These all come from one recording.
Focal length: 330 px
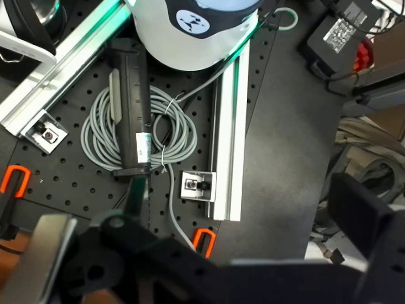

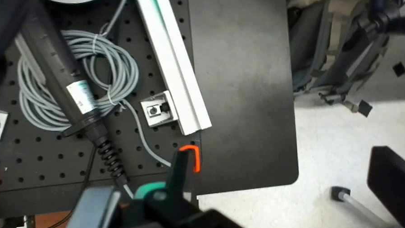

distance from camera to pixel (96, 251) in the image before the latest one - 107 mm
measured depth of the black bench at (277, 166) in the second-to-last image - 542 mm
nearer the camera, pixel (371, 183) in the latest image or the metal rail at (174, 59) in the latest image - Pixel (371, 183) in the latest image
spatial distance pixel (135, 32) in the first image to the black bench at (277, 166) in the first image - 298 mm
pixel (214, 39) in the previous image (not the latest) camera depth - 369 mm
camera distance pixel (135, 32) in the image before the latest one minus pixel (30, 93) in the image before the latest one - 66 mm
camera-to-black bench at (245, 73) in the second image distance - 505 mm
